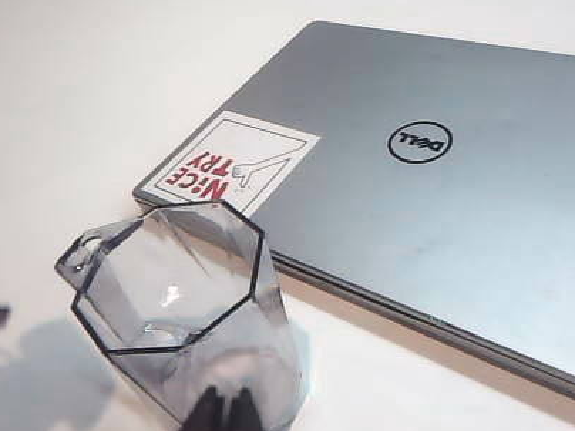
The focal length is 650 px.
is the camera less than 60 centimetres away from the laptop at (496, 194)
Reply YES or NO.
YES.
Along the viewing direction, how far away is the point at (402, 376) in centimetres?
Approximately 32.2 centimetres.
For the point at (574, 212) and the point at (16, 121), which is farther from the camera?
The point at (16, 121).
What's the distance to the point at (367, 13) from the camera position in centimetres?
Approximately 57.0 centimetres.
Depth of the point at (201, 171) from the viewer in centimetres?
Approximately 43.7 centimetres.
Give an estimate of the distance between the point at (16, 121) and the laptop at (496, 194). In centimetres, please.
Approximately 43.1 centimetres.
